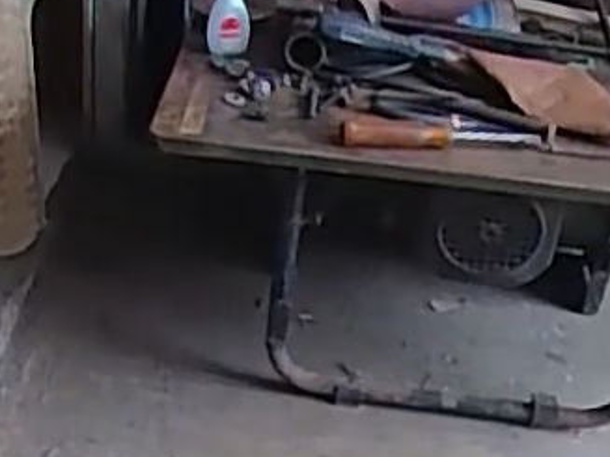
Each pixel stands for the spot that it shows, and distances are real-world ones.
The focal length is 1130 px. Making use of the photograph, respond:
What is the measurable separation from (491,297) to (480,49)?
0.877ft

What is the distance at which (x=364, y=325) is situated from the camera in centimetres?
103.0

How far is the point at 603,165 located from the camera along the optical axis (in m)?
0.83

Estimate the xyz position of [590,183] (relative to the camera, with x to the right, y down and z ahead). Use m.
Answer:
(0.204, -0.032, 0.817)

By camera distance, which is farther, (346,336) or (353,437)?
(346,336)

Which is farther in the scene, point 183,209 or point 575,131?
point 183,209

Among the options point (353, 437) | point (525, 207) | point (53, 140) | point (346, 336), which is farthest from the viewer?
point (53, 140)

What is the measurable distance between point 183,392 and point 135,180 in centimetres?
30.3

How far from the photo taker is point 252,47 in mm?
903

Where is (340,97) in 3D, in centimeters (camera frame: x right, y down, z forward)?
(2.7, -9.8, 84.6)

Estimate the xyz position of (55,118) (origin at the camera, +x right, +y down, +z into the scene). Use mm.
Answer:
(-252, -111, 1125)

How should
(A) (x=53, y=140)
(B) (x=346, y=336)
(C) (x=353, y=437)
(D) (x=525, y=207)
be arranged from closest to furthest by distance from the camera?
(D) (x=525, y=207)
(C) (x=353, y=437)
(B) (x=346, y=336)
(A) (x=53, y=140)

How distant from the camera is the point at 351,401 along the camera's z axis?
0.93 m

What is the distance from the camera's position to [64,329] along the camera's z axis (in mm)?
967

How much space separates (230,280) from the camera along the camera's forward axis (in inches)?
41.55

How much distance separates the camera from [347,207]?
103.1 centimetres

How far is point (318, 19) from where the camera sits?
870 millimetres

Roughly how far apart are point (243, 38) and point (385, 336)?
0.30 metres

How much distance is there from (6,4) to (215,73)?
0.600 ft

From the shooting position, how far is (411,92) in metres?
0.86

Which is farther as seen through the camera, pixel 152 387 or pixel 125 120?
pixel 125 120

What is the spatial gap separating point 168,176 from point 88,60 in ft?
0.48

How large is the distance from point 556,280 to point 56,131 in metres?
0.52
